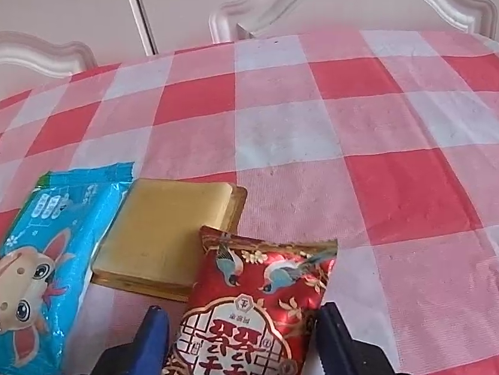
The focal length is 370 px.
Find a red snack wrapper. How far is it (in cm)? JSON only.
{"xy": [233, 369], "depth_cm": 10.8}
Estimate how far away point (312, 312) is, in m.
0.119
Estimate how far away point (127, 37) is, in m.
0.310
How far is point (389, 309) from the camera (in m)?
0.126
